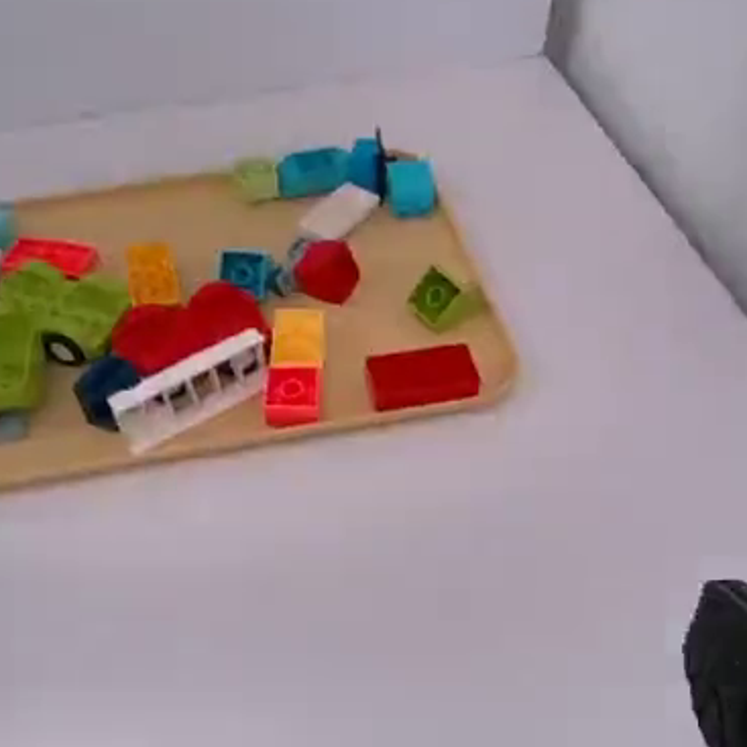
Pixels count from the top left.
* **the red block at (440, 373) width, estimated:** 3.3cm.
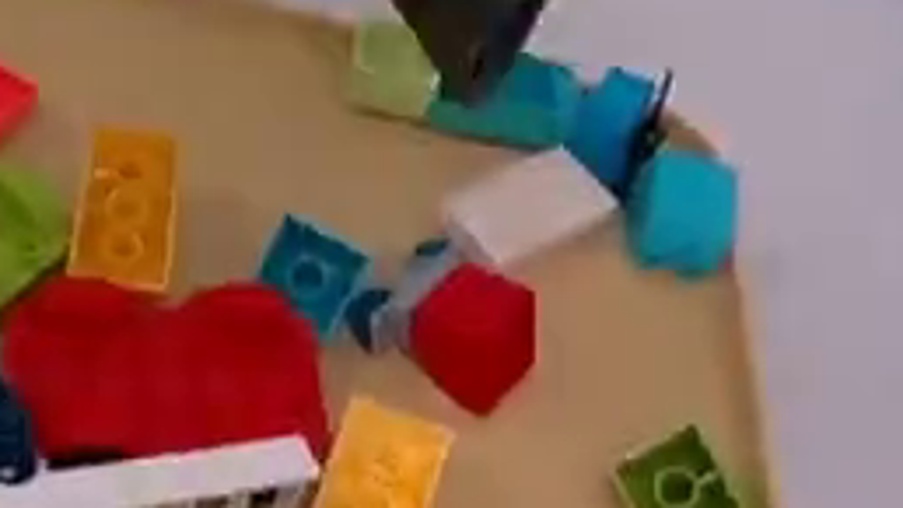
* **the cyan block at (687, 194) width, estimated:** 3.9cm.
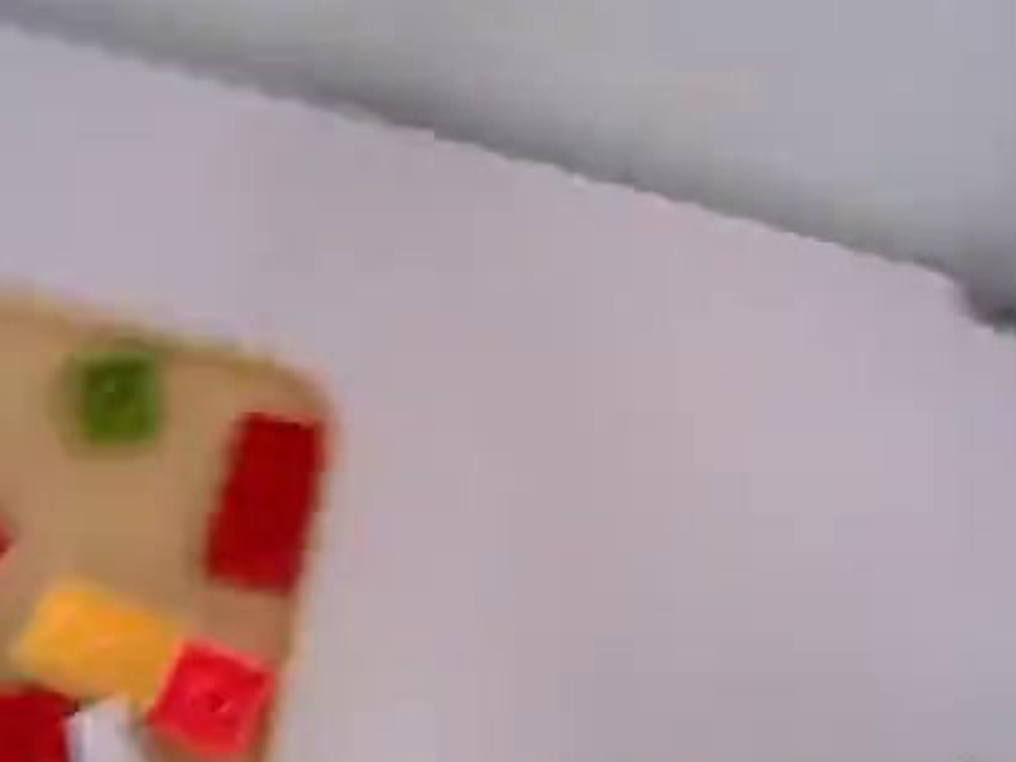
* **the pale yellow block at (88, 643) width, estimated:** 4.8cm.
